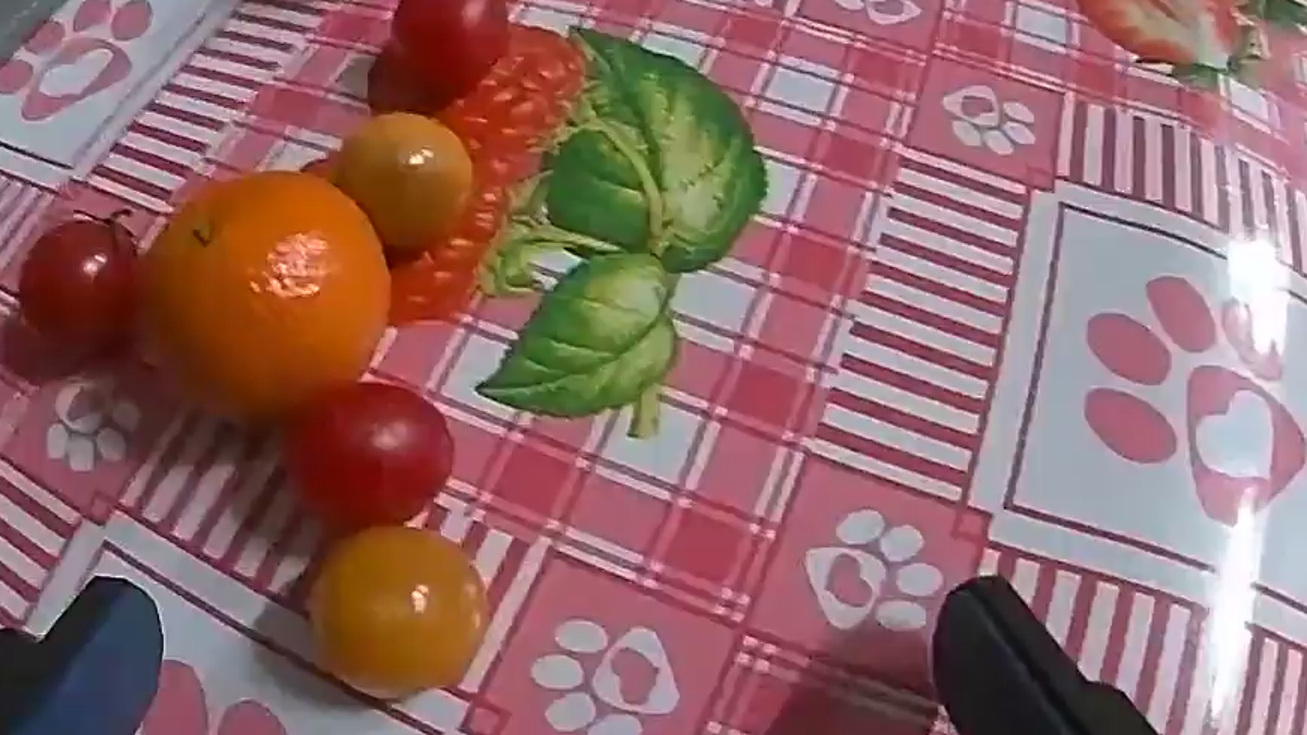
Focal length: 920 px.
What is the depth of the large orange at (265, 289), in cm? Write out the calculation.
Real size ≈ 3.6 cm
Endpoints: (265, 173), (265, 417)
Size in the image = 417 - 173 = 244 px
Distance = focal length × real size / size in the image = 920 × 3.6 / 244 = 13.6 cm
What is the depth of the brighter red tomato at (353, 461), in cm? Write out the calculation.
Real size ≈ 2.3 cm
Endpoints: (294, 487), (445, 424)
Size in the image = √((445 - 294)² + (487 - 424)²) = 164 px
Distance = focal length × real size / size in the image = 920 × 2.3 / 164 = 12.9 cm
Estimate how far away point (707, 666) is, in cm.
11.8
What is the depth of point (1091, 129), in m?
0.159
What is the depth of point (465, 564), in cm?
11.8
